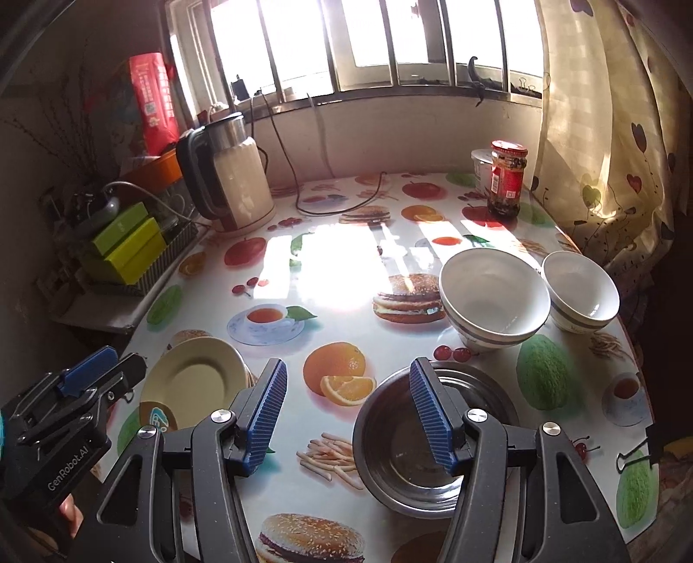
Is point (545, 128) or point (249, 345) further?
point (545, 128)

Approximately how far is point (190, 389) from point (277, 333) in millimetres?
126

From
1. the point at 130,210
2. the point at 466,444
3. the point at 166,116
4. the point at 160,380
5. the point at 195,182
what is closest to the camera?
the point at 466,444

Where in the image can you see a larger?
[494, 295]

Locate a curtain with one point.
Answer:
[607, 129]

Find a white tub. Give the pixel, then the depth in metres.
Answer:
(481, 166), 0.431 metres

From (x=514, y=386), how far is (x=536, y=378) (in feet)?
0.09

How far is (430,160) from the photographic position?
58.2 cm

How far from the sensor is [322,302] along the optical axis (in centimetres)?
33.4

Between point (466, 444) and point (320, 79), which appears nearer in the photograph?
point (466, 444)

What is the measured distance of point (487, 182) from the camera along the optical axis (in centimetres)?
44.1

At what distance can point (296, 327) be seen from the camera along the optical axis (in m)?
0.31

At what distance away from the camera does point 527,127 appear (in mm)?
455

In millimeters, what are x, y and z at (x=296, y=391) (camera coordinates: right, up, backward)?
(-50, -98, -253)

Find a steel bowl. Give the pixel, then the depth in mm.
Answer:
[399, 451], 188 mm

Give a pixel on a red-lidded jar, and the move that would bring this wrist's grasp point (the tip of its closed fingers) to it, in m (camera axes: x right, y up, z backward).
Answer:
[506, 177], offset (0.269, 0.232, -0.228)

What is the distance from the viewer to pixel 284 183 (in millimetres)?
665

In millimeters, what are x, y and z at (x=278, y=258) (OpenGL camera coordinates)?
(-110, 57, -417)

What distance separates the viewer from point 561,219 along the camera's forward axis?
447 mm

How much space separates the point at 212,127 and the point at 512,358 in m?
0.56

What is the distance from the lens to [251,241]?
476 millimetres

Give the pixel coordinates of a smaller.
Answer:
(581,290)

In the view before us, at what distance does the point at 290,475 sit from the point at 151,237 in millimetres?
551
